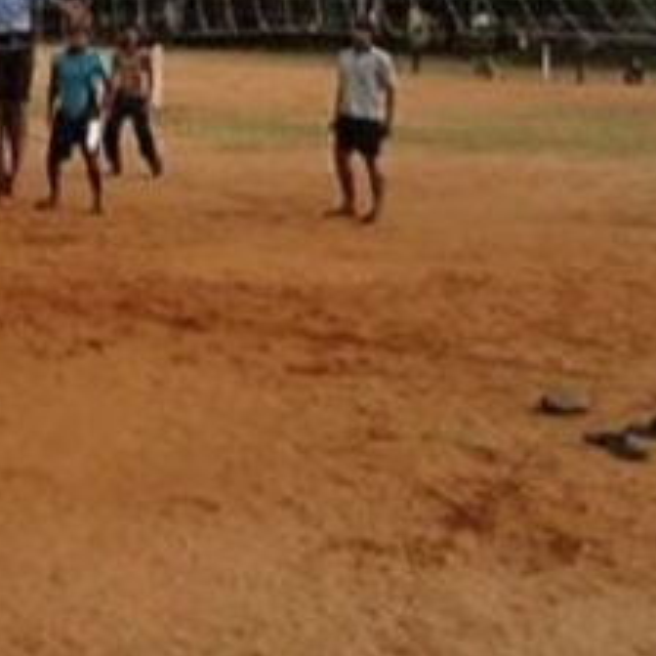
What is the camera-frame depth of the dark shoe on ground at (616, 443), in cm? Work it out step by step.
Edges: (583, 436), (648, 449)
Actual size parallel to the image plane ≈ 27.6 cm
Size in the image = sqrt((648 - 583)^2 + (449 - 436)^2) = 66 px
Focal length ≈ 2170 px
Depth = focal length * actual size / size in the image = 2170 * 27.6 / 66 = 907.5 cm
